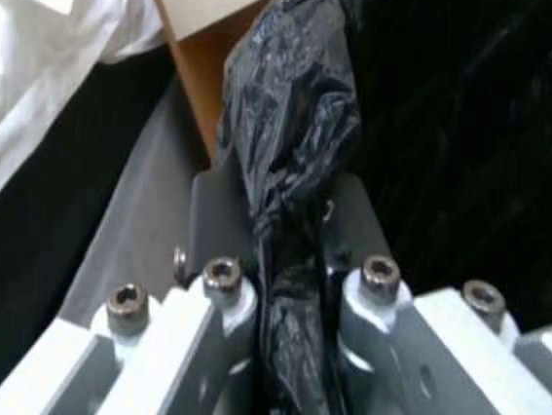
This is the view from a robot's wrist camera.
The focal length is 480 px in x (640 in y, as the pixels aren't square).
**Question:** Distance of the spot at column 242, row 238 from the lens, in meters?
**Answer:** Approx. 0.11 meters.

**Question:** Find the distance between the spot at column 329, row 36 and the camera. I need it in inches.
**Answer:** Approx. 5 inches.

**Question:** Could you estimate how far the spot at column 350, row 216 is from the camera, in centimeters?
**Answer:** Approx. 11 centimeters.

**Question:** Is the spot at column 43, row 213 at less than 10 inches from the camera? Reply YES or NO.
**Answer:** NO.

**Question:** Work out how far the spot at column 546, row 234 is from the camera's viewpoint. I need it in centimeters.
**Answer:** Approx. 23 centimeters.

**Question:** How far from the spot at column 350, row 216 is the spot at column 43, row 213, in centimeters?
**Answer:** Approx. 49 centimeters.

